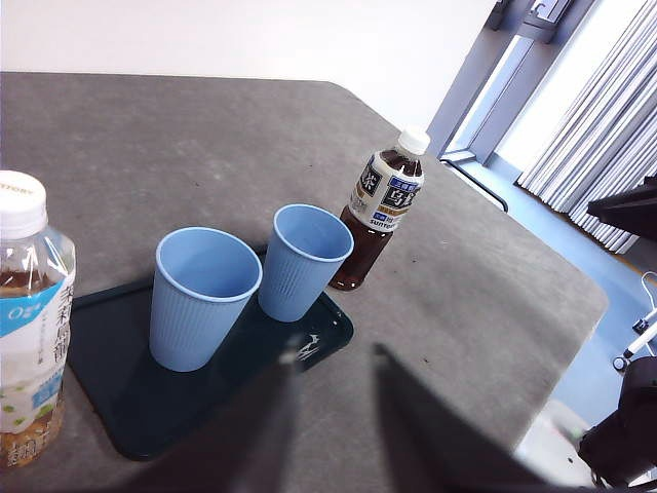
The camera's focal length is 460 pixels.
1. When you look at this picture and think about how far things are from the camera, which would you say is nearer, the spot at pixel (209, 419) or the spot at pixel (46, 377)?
The spot at pixel (46, 377).
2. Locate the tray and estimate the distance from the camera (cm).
(114, 412), 36.5 centimetres
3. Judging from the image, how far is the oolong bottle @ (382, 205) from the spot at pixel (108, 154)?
About 36.7 centimetres.
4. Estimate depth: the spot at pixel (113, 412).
About 36.4 centimetres.
